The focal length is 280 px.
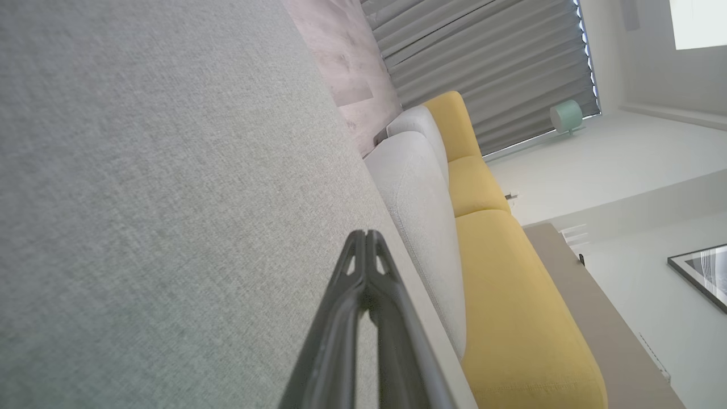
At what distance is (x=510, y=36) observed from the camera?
2934mm

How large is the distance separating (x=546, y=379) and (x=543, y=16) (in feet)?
11.699

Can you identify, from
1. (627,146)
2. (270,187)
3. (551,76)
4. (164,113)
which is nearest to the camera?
(164,113)

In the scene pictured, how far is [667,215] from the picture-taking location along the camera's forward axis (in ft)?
5.324

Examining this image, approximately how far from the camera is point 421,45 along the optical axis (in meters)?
3.148

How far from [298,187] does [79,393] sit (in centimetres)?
15.9

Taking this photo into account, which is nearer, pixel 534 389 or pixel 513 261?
pixel 534 389

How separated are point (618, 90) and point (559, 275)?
2.909 m

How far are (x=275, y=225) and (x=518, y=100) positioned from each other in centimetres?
378.7

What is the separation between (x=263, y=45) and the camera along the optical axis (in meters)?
0.246

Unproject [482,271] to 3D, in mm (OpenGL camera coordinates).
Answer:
(510, -235, -1179)

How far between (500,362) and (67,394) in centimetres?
94.1

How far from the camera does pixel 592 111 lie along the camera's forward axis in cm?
307.8

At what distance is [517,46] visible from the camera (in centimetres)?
296.1

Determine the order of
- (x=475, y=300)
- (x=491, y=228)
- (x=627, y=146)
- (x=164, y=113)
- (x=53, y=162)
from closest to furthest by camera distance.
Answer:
(x=53, y=162) < (x=164, y=113) < (x=475, y=300) < (x=491, y=228) < (x=627, y=146)

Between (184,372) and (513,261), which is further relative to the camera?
(513,261)

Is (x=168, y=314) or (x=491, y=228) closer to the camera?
(x=168, y=314)

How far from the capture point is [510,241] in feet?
4.258

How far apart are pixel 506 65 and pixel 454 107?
3.593 ft

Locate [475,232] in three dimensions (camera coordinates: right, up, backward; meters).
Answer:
(0.602, -0.084, -1.480)

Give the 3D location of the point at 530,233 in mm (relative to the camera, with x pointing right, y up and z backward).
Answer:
(1089, -110, -1790)

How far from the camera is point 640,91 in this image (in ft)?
8.836

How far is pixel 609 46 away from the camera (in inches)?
108.61
